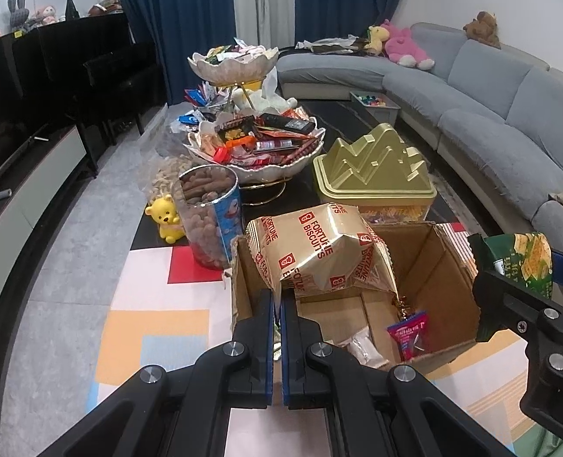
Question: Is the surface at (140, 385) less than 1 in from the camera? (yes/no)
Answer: No.

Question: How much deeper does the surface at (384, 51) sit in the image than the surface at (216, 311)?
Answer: 61.7 in.

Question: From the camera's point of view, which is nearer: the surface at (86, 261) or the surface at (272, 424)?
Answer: The surface at (272, 424).

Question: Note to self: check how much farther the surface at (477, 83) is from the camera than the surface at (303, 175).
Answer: 26.0 in.

